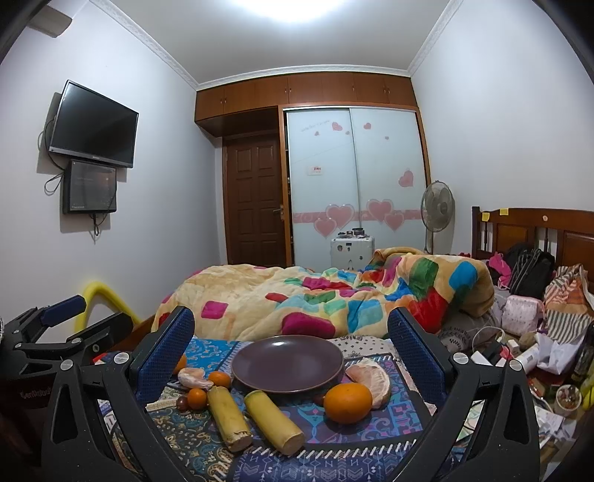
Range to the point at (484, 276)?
Roughly 0.526 metres.
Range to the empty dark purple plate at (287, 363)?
Roughly 0.381 metres.
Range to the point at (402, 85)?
Roughly 1.926 metres.
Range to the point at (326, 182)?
Roughly 2.217 metres.
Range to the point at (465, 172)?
Roughly 1.389 metres.
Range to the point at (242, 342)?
Roughly 0.486 metres.
